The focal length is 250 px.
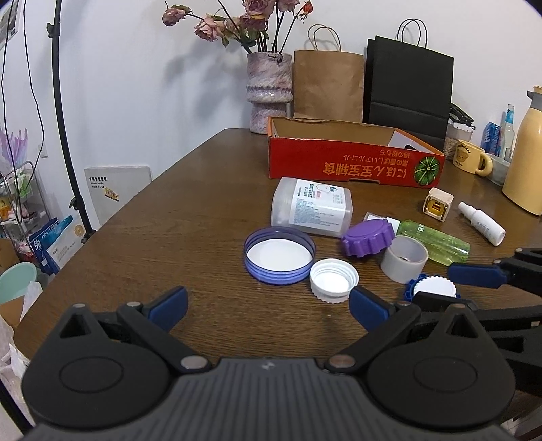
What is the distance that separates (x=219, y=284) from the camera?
21.3 cm

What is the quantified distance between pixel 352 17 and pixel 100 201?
131.2 cm

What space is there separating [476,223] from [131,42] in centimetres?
113.3

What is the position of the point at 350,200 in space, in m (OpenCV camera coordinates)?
(0.088, -0.028, 0.263)

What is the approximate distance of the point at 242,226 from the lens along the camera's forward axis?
11.38 inches

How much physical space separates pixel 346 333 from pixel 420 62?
72.3cm

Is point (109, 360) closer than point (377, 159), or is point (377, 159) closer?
point (109, 360)

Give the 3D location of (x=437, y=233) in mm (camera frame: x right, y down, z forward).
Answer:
(180, 8, 227)

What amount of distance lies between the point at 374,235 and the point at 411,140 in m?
0.409

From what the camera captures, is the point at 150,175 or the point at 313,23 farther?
the point at 150,175

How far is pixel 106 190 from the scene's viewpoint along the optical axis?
40.03 inches

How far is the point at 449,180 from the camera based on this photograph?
1.526 ft

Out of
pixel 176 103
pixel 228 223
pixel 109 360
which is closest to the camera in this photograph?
pixel 109 360

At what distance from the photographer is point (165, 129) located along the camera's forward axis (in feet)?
2.747

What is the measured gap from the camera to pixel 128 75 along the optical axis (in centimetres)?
72.9

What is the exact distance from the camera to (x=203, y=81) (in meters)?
0.729

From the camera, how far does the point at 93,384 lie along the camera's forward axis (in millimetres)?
40

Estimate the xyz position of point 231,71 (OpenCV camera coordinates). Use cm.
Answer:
(-12.0, -49.9, 70.1)

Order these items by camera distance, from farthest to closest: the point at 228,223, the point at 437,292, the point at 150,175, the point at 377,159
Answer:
1. the point at 150,175
2. the point at 377,159
3. the point at 228,223
4. the point at 437,292

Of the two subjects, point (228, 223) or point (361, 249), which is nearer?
point (361, 249)

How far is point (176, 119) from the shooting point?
815mm

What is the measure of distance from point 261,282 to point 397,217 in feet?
0.707

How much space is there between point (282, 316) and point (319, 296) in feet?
0.115
